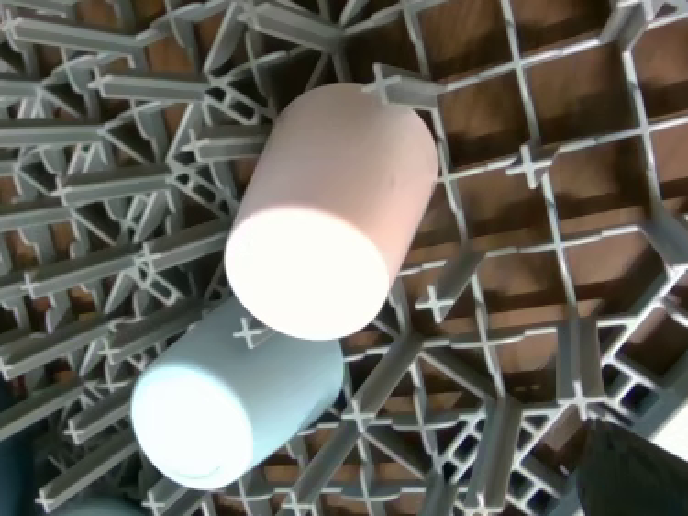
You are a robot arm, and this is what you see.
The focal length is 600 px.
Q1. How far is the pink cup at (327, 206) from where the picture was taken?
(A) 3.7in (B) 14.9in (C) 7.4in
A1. (C)

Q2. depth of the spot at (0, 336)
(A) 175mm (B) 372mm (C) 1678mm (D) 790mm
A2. (B)

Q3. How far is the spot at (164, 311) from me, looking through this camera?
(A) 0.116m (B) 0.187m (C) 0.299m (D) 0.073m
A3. (C)

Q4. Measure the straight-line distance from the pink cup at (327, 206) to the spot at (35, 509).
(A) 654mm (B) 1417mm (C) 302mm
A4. (C)

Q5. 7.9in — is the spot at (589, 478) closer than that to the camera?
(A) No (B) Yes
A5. (B)

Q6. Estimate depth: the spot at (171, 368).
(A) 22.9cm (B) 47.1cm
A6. (A)

